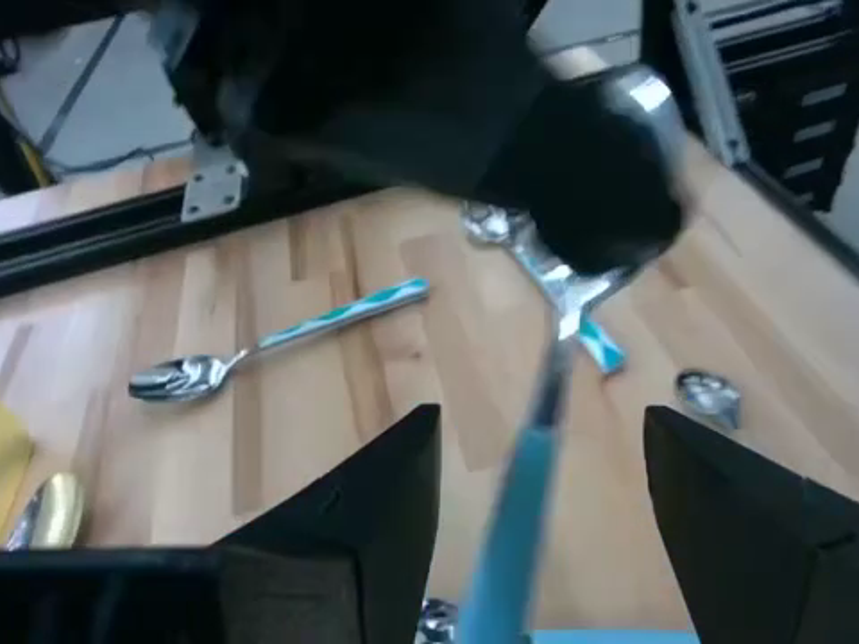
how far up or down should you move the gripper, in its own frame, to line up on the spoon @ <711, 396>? down by 3.5in
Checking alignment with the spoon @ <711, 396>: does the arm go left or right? right
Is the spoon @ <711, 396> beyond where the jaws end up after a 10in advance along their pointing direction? no
